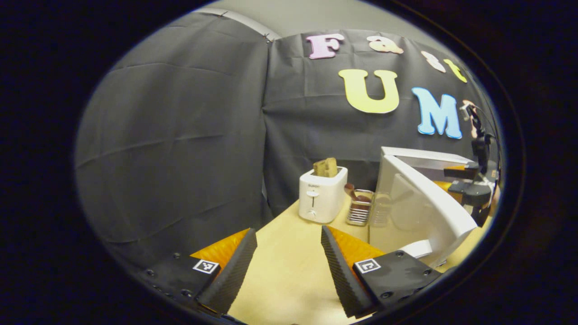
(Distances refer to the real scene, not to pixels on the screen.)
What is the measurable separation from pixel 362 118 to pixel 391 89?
0.281 meters

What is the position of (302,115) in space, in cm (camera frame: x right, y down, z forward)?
(7.1, -31.6, 75.0)

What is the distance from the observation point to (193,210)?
19.45 inches

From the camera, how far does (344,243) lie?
97mm

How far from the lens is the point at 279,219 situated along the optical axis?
0.479 metres

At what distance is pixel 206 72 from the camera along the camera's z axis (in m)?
0.467

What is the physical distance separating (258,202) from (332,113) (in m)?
0.715

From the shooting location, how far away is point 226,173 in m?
0.644

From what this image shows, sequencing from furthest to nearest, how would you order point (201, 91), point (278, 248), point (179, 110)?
point (201, 91)
point (179, 110)
point (278, 248)

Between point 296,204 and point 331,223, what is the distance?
0.624 feet

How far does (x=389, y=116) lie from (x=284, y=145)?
2.019ft

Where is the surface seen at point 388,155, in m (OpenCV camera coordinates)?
(0.269, -0.030, 0.324)

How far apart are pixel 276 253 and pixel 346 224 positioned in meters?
0.260

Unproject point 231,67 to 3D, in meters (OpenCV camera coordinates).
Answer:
(-0.321, -0.623, 0.579)

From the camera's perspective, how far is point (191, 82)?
42.3 centimetres

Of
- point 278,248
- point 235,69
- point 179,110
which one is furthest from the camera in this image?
point 235,69

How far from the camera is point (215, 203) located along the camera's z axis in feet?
1.948

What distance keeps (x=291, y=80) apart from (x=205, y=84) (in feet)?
1.661

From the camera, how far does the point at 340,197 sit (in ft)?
1.571

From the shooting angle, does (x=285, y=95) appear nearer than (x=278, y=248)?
No

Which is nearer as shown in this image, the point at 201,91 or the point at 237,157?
the point at 201,91

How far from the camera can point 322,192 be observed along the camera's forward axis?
0.411 m

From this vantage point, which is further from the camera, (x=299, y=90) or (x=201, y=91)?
(x=299, y=90)
